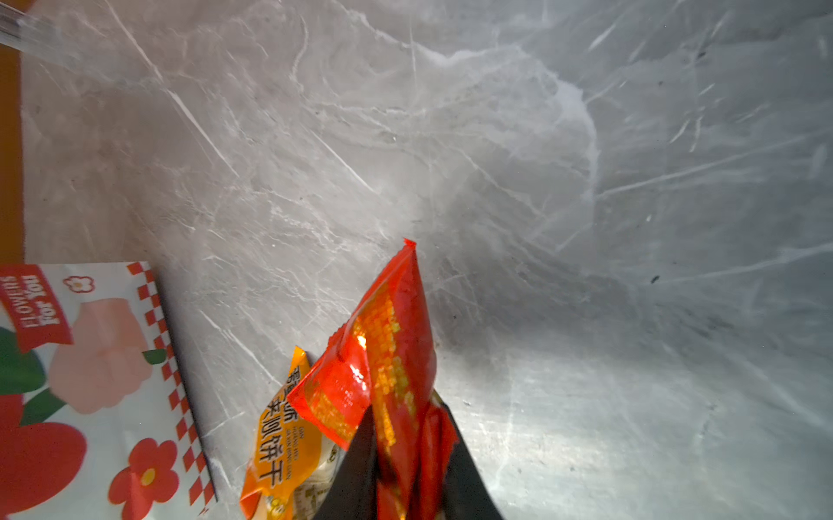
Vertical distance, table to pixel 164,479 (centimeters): 3.6
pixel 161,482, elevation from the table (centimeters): 3.8
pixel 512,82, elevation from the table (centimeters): 0.0
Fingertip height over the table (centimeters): 6.7
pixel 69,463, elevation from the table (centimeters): 8.2
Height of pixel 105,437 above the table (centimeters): 6.5
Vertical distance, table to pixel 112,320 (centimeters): 5.0
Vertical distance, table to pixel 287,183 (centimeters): 0.0
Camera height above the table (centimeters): 15.2
